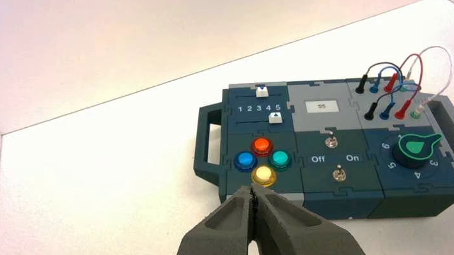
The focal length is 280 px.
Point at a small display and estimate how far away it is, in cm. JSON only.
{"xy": [320, 106], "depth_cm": 43.8}
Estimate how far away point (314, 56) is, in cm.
63.8
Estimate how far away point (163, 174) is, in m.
0.486
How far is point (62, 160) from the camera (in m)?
0.518
